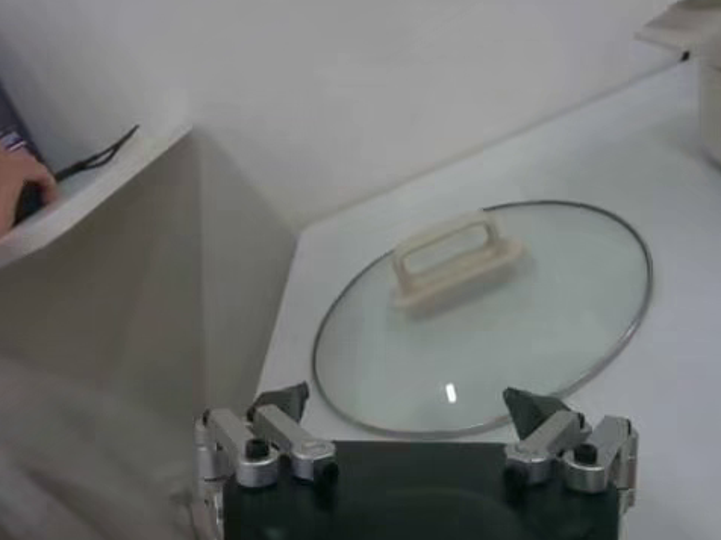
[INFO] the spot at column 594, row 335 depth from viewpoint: 0.315 m.
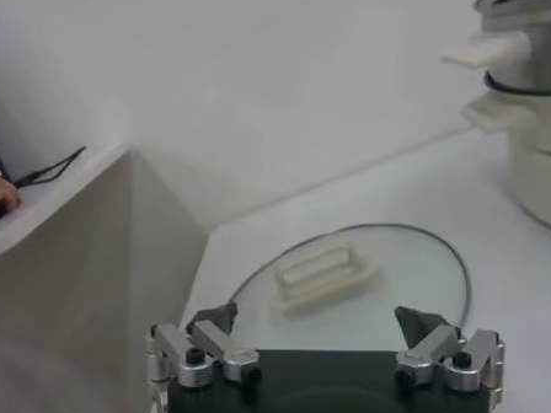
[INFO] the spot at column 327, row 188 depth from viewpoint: 0.687 m.
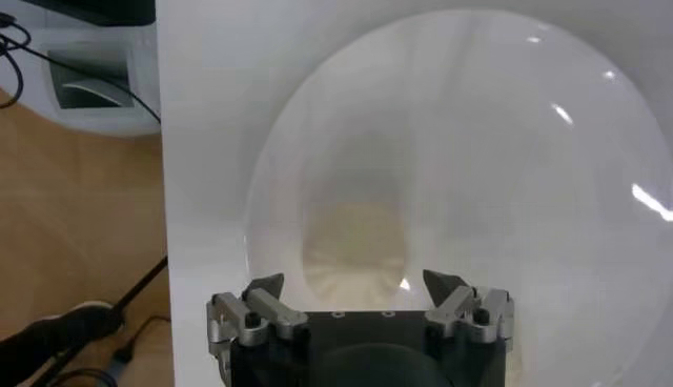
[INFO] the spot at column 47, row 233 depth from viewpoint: 1.002 m.
